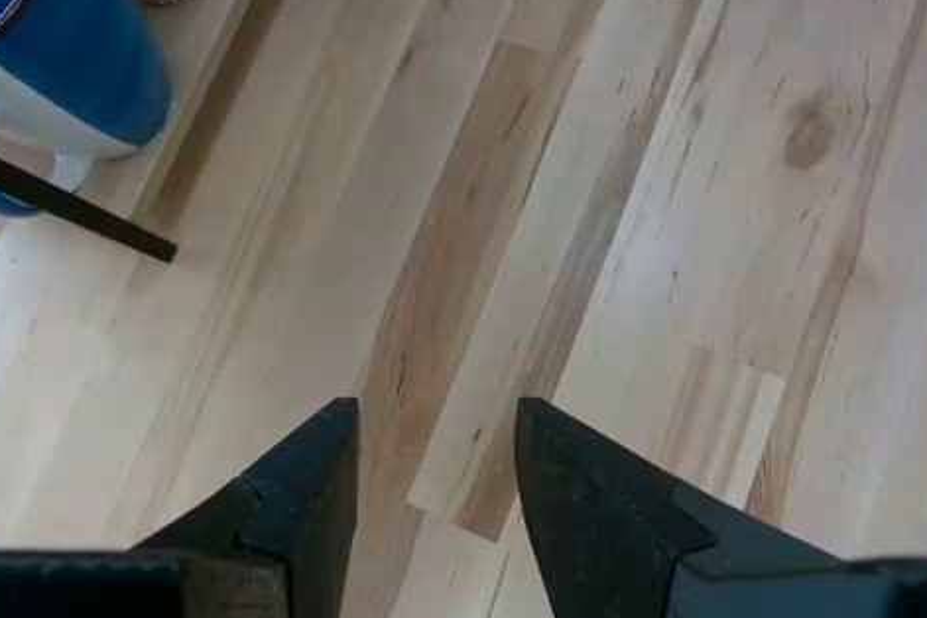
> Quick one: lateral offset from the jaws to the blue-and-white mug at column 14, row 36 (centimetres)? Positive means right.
-13.0
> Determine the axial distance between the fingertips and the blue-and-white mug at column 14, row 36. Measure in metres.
0.122
